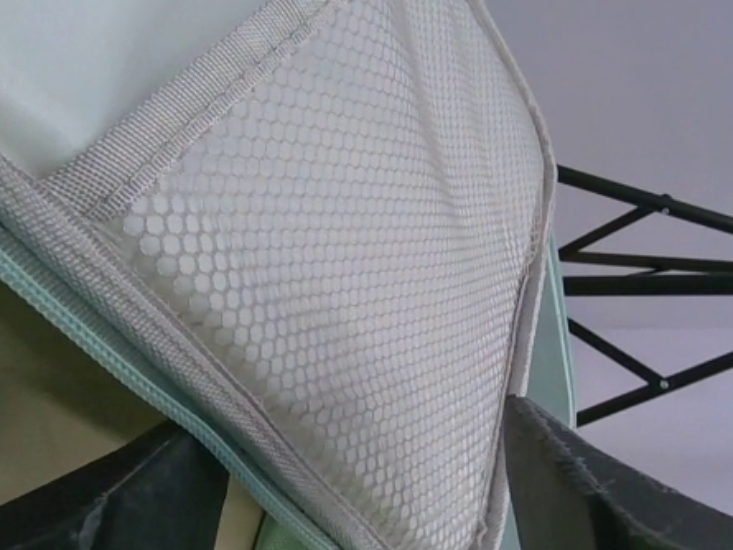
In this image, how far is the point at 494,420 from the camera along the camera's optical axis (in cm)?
21.5

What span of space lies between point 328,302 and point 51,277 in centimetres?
6.8

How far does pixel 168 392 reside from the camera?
0.388ft

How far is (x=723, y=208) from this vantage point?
713 mm

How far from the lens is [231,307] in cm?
13.3

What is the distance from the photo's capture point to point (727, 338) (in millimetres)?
903

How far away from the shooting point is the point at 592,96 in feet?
2.07

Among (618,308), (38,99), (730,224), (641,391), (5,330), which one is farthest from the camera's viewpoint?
(618,308)

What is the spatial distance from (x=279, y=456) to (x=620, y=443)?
846 millimetres

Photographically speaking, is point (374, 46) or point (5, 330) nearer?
point (5, 330)

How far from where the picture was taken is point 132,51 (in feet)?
0.44

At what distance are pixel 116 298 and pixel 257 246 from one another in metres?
0.04

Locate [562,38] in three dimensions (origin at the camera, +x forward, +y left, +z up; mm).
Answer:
(587, -179, 216)

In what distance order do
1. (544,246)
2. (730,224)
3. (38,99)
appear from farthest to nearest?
1. (730,224)
2. (544,246)
3. (38,99)

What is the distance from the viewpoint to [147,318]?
0.12m

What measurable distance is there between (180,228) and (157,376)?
0.095 feet

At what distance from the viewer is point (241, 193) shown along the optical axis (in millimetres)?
144

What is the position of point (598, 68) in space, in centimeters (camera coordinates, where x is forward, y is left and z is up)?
(60.3, -21.9, 19.5)

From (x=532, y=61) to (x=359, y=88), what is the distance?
1.553ft

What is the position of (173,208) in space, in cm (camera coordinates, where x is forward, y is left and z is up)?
(12.7, 3.7, 1.3)

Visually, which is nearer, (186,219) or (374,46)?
(186,219)

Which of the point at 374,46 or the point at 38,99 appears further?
the point at 374,46

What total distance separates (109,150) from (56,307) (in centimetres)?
3.1
